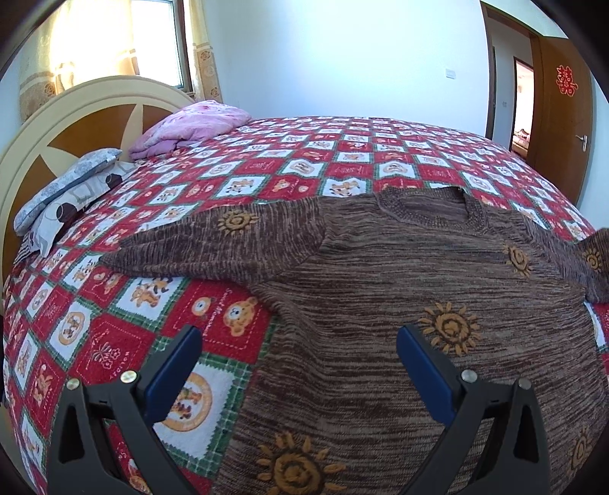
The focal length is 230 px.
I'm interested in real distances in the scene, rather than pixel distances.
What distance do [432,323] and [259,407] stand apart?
0.442 ft

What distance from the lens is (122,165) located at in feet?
2.106

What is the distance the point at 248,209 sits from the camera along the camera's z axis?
31.4cm

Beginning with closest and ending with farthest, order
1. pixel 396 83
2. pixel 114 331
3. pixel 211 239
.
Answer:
pixel 114 331 < pixel 211 239 < pixel 396 83

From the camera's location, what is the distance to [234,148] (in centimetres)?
64.1

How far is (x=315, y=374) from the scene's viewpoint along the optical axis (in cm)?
13.8

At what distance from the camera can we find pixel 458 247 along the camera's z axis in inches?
7.98

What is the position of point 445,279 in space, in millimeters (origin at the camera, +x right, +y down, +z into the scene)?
(130, 17, 176)

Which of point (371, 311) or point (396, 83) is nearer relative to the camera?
point (371, 311)

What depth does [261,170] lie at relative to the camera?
0.431m

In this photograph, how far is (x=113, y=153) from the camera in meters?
0.548

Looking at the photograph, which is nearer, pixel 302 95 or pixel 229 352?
pixel 229 352

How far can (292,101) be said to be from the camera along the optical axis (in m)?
1.664

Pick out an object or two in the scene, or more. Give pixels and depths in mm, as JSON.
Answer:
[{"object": "sweater", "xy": [381, 289], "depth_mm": 181}]

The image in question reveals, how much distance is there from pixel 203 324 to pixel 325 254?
12.9 cm

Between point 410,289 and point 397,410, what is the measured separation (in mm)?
99

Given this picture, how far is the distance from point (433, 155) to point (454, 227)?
34.1 centimetres

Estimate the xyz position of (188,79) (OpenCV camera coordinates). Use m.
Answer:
(-0.758, -1.252, 1.122)
